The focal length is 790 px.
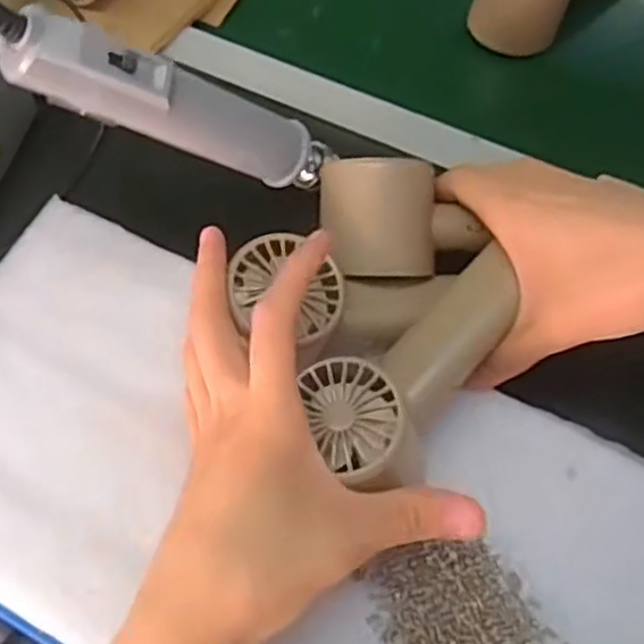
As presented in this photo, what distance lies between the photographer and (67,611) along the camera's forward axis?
0.349 metres

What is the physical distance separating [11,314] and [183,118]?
5.67 inches

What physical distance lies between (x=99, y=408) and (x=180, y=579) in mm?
129

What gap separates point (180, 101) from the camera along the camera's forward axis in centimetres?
35.2

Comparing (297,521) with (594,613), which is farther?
(594,613)

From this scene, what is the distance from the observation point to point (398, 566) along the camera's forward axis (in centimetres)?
35.9

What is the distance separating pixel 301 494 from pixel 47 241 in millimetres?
221

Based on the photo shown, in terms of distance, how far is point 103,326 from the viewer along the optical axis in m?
0.407

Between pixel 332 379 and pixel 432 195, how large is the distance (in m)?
0.114

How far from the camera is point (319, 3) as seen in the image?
52.3 cm

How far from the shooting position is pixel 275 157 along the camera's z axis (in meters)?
0.389

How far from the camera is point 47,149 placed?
0.446 metres

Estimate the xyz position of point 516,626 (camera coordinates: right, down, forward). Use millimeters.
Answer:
(78, 124, 348)

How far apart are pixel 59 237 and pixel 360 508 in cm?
23.1

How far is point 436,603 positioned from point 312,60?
332 millimetres

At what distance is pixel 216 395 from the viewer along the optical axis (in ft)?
1.070

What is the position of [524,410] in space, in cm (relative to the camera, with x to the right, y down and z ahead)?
(9.5, 4.1, 39.2)

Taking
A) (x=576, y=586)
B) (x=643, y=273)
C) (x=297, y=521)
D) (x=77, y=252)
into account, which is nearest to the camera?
(x=297, y=521)

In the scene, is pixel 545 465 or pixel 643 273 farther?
pixel 545 465

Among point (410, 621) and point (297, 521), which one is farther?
point (410, 621)

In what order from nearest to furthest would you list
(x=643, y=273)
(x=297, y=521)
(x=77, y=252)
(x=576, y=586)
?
1. (x=297, y=521)
2. (x=643, y=273)
3. (x=576, y=586)
4. (x=77, y=252)

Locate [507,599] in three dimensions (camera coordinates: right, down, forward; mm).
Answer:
(76, 114, 353)

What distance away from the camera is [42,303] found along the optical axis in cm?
41.0
